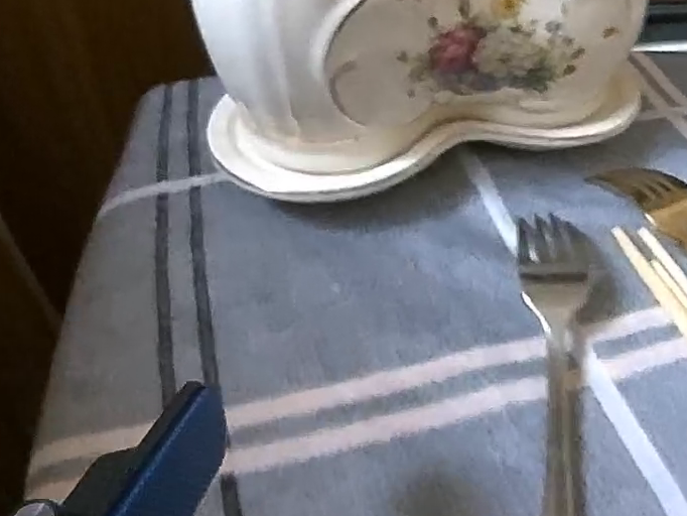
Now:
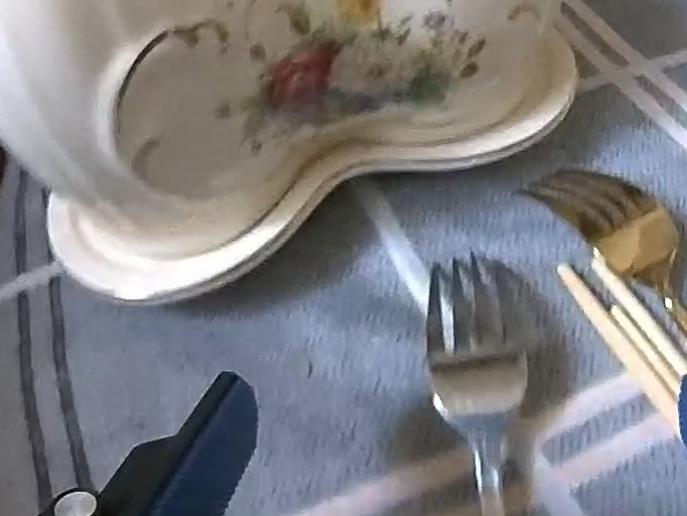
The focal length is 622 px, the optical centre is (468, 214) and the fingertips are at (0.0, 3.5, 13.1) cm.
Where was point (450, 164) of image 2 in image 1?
[540, 143]
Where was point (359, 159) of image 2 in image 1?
[474, 128]
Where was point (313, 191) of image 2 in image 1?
[438, 143]
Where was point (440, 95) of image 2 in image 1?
[545, 86]
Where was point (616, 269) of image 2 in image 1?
[659, 233]
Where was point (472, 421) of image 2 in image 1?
[544, 319]
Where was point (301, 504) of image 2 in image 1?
[399, 363]
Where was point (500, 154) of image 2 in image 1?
[578, 141]
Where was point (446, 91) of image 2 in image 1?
[549, 83]
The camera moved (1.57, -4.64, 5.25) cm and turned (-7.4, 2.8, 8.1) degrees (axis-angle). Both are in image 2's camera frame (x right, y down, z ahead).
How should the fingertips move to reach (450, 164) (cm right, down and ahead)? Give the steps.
Same point in image 1: (540, 143)
Lens distortion: small
With the camera's turn undone = (540, 143) rotated by (7.4, -2.8, -8.1) degrees = (494, 53)
Parallax in y = 53 - 164 = -111 px
Pixels from centre = 53 - 214 = -161 px
Depth = (focal length × move down - pixels from centre × move ahead) / parallax = (622 × (-4.64) - (-161) × 5.25) / (-111) = (-2886.08 - (-845.25)) / (-111) = -2040.83 / (-111) = 18.4 cm
Right of the camera = (x - centre x) × depth / focal length = (450 - 468) × 18.4 / 622 = -0.5 cm
Down from the camera = (y - centre y) × depth / focal length = (164 - 214) × 18.4 / 622 = -1.5 cm
From the fingertips = (right, down, depth) - fingertips = (-0.5, -1.5, 18.4) - (0.0, 3.5, 13.1) = (-0.5, -5.0, 5.3) cm
Is that point where the fingertips would close? no
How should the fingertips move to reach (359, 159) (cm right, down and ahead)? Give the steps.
Same point in image 1: (474, 128)
Lens distortion: small
With the camera's turn undone = (474, 128) rotated by (7.4, -2.8, -8.1) degrees = (425, 46)
Parallax in y = 46 - 159 = -113 px
Pixels from centre = 46 - 214 = -168 px
Depth = (focal length × move down - pixels from centre × move ahead) / parallax = (622 × (-4.64) - (-168) × 5.25) / (-113) = (-2886.08 - (-882)) / (-113) = -2004.08 / (-113) = 17.7 cm
Right of the camera = (x - centre x) × depth / focal length = (359 - 468) × 17.7 / 622 = -3.1 cm
Down from the camera = (y - centre y) × depth / focal length = (159 - 214) × 17.7 / 622 = -1.6 cm
From the fingertips = (right, down, depth) - fingertips = (-3.1, -1.6, 17.7) - (0.0, 3.5, 13.1) = (-3.1, -5.1, 4.6) cm
Is that point where the fingertips would close? no
